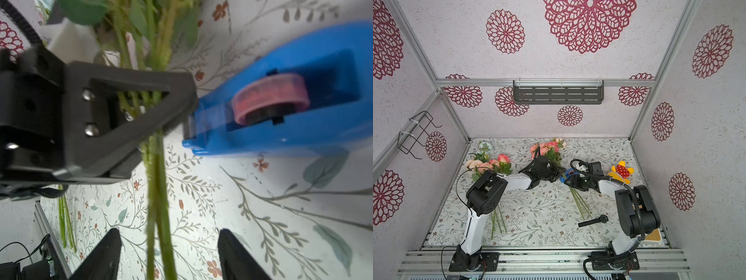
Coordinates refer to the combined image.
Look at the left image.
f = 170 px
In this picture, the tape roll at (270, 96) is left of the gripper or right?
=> Right
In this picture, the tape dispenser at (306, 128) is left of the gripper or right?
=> Right
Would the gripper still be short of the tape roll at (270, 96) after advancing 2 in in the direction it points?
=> No
